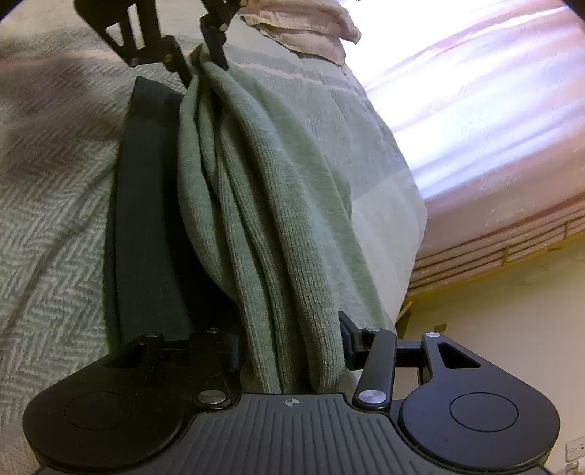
Query: For this image, is the camera closer to the spot at (442,371) or not, when compared with the spot at (57,262)? Yes or no?
Result: yes
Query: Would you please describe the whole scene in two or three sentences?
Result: A grey-green fabric is gathered up in the middle of the view, with a black gripper in front of it and a dark, flat area behind its left side. Pale, wrinkled cloth covers much of the background, with a shiny, pale pinkish-white area at the upper right. Part of another dark jointed mechanism can be seen at the top left.
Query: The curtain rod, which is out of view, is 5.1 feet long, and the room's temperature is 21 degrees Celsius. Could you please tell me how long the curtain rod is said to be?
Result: The curtain rod is said to be 5.1 feet long.
Query: Which is more close to camera, the spot at (468,311) or the point at (494,110)?
Result: The point at (494,110), by the look of it.
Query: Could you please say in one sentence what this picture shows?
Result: A black gripper at the bottom of the view is holding a bunched-up piece of grey-green fabric above a light, wrinkled cloth surface.
